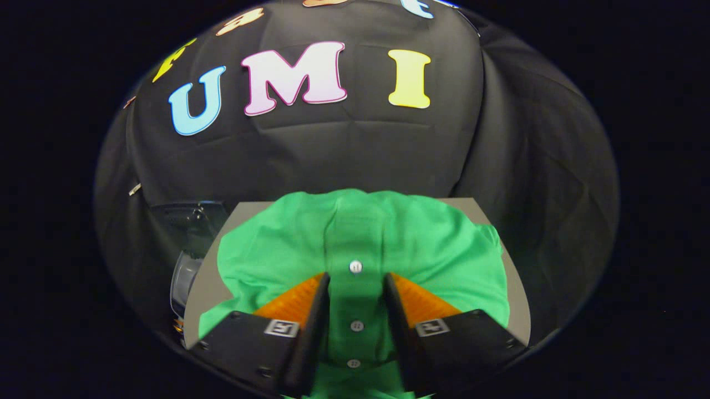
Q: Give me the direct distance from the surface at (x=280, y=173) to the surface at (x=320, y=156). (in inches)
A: around 7.8 in
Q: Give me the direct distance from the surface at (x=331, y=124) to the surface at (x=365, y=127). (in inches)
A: around 5.2 in
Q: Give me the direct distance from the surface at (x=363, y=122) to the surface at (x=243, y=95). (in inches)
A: around 20.2 in
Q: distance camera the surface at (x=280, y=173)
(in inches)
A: around 28.5 in
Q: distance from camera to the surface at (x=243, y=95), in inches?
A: around 18.0 in
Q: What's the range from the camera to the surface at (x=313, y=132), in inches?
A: around 25.0 in
